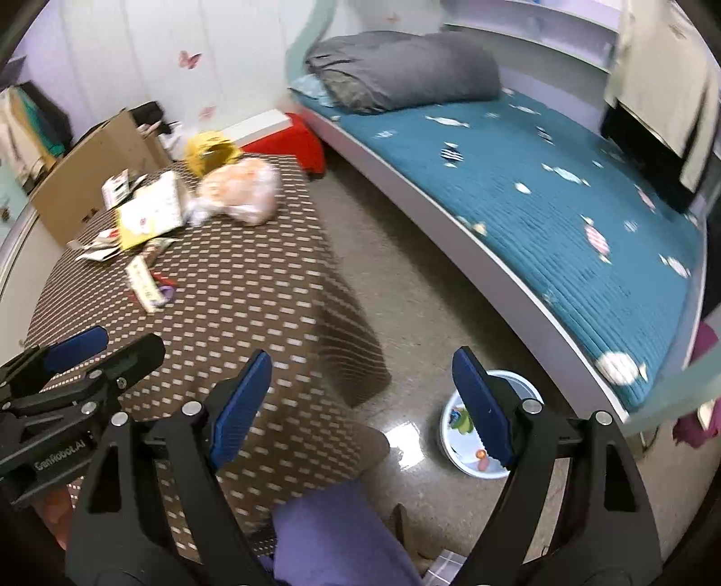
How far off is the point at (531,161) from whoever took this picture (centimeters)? roughly 74.7cm
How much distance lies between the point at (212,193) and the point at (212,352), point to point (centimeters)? roughly 15.5cm
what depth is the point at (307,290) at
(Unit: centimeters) roughly 19.0cm
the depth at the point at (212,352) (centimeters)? roughly 16.8cm
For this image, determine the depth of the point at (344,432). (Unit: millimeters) roughly 202mm
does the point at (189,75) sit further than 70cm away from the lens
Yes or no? yes
